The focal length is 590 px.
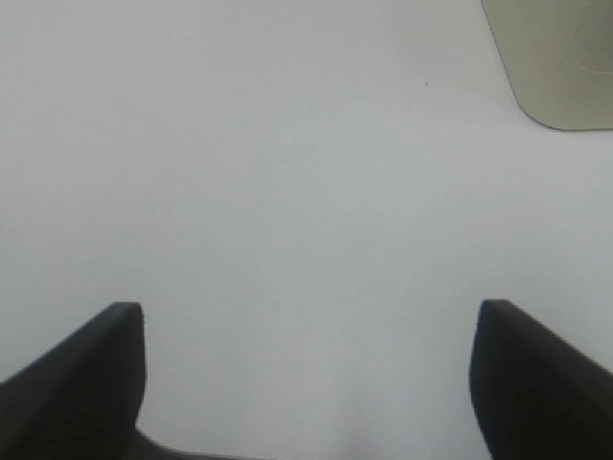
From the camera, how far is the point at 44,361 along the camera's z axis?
9.3 cm

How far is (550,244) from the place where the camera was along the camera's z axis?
0.385m

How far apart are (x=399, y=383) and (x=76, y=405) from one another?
271 millimetres

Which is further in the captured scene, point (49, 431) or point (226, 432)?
point (226, 432)

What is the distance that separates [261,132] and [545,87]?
203 millimetres

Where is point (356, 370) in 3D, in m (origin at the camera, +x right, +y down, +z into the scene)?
(0.028, 0.080, 0.341)

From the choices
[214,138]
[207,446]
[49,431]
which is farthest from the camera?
[214,138]

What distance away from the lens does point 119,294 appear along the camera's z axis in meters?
0.358

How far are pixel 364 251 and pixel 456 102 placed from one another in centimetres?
14.9

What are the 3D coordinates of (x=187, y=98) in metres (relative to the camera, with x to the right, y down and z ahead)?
(-0.089, -0.098, 0.435)

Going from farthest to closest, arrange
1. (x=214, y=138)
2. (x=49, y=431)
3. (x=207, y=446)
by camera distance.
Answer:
(x=214, y=138) → (x=207, y=446) → (x=49, y=431)

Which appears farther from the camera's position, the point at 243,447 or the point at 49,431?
the point at 243,447

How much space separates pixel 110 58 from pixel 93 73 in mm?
19

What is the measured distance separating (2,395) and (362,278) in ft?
0.967

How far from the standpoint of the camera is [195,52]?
0.458 m

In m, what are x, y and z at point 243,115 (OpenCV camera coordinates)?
(-0.046, -0.085, 0.430)

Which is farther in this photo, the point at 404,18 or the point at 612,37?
the point at 404,18

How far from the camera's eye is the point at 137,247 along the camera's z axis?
37.4cm

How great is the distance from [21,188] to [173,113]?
0.368 feet

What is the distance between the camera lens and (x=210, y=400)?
0.332 metres

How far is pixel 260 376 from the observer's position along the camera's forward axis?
1.109ft

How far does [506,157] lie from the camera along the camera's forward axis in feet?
1.371

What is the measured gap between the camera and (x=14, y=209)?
38.2 centimetres
